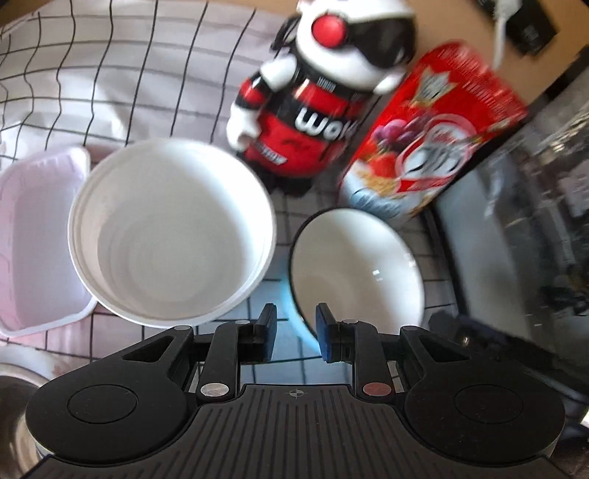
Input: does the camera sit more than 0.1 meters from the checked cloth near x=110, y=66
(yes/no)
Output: Yes.
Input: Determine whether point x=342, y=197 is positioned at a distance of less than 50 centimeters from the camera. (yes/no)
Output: Yes.
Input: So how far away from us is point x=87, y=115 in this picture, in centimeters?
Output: 19.8 centimeters.
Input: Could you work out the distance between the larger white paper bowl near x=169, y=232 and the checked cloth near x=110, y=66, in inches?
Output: 7.4 inches.
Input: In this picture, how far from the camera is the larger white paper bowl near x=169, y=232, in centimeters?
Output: 24.0 centimeters.
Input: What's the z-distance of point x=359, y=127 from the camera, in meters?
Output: 0.229 meters.
